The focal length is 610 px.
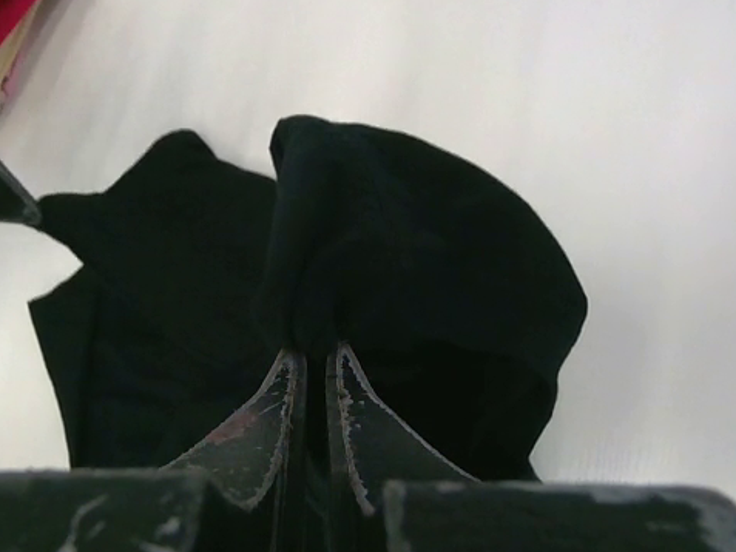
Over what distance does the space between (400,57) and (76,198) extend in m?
0.323

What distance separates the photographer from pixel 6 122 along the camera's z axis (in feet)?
2.037

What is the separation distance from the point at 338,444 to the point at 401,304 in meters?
0.078

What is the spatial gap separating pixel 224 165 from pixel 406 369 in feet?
1.318

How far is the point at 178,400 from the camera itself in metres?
0.486

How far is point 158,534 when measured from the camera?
0.103 ft

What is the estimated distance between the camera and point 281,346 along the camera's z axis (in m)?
0.136

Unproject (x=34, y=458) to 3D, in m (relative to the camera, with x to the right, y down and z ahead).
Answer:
(-0.290, 0.159, 0.507)

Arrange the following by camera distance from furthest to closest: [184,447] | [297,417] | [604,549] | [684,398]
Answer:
[184,447]
[684,398]
[297,417]
[604,549]

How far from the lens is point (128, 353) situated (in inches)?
19.99

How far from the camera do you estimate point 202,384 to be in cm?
48.4

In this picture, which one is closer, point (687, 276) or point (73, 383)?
point (687, 276)

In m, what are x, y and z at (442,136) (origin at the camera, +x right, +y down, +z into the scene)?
(0.061, -0.116, 0.506)

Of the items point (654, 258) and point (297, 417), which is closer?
point (297, 417)

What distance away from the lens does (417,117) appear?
51.6cm

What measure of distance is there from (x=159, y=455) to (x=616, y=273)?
0.377m

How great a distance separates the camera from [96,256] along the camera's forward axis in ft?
1.732

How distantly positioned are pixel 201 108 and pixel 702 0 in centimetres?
43.9

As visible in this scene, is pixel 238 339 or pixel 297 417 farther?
pixel 238 339

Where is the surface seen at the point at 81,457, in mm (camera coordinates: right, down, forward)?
(-239, 151, 489)

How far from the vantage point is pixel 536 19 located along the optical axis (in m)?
0.521

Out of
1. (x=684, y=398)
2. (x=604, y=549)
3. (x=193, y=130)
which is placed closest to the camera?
(x=604, y=549)

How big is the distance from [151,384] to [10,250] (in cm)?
22.1
